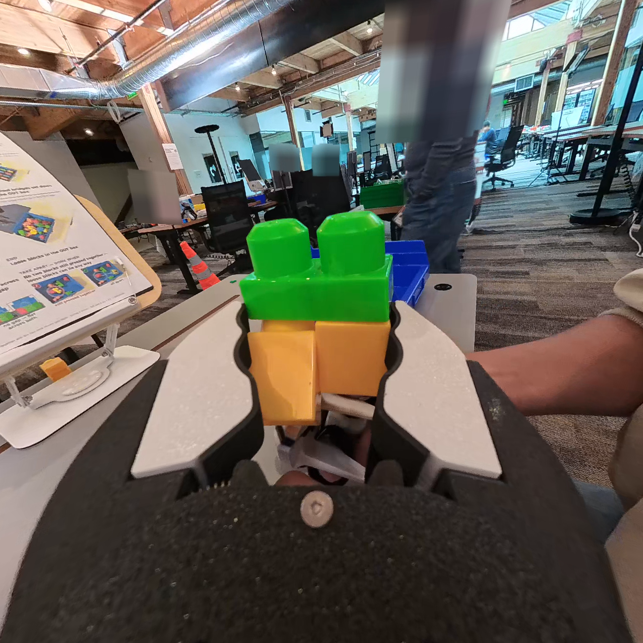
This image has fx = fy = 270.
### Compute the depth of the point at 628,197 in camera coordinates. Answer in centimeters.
314.6 centimeters

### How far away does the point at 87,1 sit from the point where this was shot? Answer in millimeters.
3075 millimeters

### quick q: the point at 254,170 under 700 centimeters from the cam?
yes

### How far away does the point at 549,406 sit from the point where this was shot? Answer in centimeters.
24.7 centimeters

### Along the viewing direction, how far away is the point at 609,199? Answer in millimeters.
3256 millimeters

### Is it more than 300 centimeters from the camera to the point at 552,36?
yes

